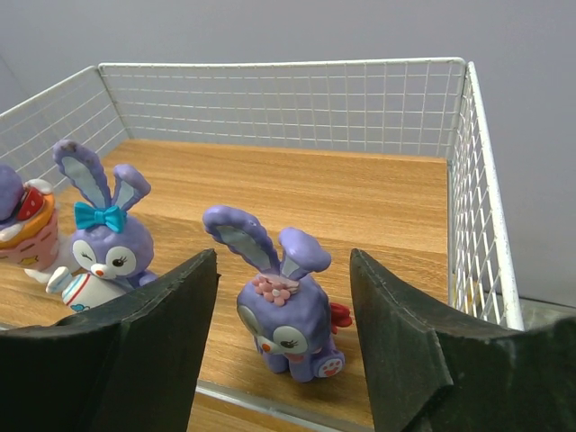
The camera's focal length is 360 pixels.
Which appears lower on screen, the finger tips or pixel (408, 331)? pixel (408, 331)
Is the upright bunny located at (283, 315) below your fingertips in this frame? yes
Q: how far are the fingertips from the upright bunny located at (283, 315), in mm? 33 mm
